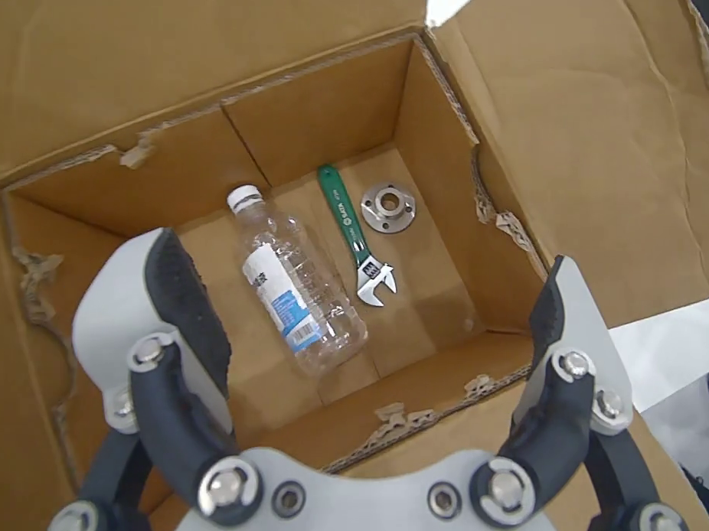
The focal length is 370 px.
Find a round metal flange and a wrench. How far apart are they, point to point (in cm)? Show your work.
Round metal flange: pixel (388, 209), depth ≈ 38.8 cm
Wrench: pixel (371, 273), depth ≈ 36.7 cm
Difference in the image plane ≈ 6.8 cm
Depth difference = 38.8 - 36.7 = 2.1 cm
Straight-line distance = √(difference in the image plane² + depth difference²) = √(6.8² + 2.1²) = 7.1 cm
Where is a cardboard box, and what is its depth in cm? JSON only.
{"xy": [136, 35], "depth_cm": 19.8}
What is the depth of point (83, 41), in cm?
18.9
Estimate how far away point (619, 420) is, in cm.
7.8
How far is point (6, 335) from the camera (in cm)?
19.6
